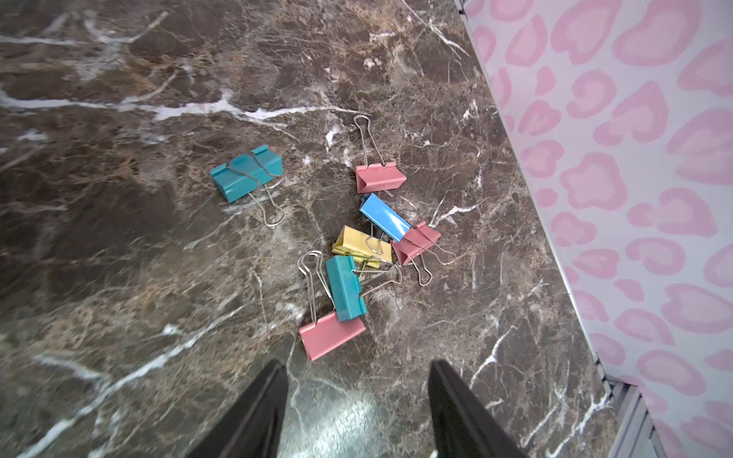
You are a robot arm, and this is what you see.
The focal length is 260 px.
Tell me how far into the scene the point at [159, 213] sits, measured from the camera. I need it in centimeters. 18.7
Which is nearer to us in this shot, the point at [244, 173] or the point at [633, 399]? point at [244, 173]
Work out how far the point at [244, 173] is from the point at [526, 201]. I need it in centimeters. 40.2
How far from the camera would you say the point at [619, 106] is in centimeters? 36.6
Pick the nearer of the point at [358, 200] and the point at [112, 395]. point at [112, 395]
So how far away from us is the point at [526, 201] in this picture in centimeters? 39.8
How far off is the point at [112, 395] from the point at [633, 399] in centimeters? 72.5
